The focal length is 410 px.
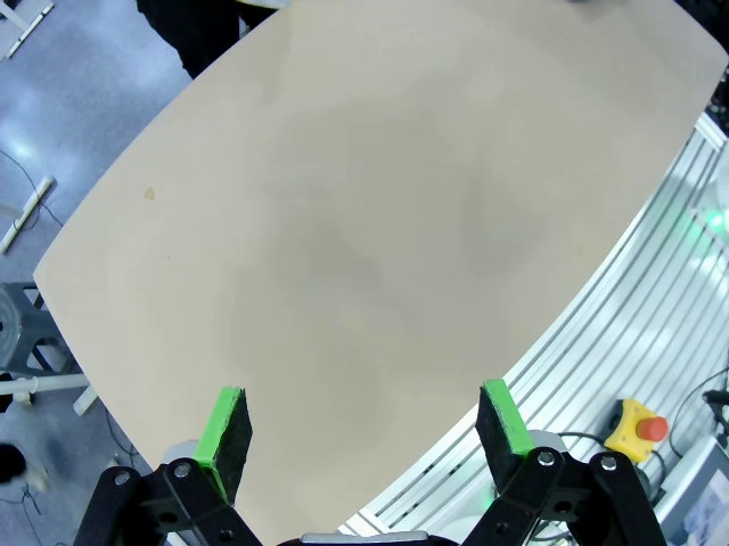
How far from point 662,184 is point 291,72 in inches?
25.84

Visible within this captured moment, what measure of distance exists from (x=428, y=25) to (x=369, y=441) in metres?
0.572

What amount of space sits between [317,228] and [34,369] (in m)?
1.448

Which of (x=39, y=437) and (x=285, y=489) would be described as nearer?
(x=285, y=489)

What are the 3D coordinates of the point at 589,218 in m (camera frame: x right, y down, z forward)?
(0.284, -0.077, 0.464)

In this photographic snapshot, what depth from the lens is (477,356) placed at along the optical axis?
17.99 inches

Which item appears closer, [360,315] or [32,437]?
[360,315]

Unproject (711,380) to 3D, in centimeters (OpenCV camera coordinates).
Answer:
(62.9, 18.2, 54.0)

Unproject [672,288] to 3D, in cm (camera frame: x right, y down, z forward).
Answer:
(53.1, 1.4, 57.0)

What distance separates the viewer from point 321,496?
1.478 ft

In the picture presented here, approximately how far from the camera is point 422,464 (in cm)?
57.7

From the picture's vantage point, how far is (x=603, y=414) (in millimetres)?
559

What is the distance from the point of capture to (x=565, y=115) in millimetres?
485

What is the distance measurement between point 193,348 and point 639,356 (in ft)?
2.209

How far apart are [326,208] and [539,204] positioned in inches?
10.36

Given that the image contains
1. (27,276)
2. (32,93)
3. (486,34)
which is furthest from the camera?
(32,93)

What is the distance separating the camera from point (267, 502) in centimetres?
45.5

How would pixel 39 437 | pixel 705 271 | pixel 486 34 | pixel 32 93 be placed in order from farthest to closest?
pixel 32 93 → pixel 39 437 → pixel 705 271 → pixel 486 34

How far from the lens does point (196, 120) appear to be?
53.4 cm

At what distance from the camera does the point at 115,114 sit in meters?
1.586

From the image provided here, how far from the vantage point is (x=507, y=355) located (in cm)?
45.4

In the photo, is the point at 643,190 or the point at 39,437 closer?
the point at 643,190

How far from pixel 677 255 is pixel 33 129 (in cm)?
272.4
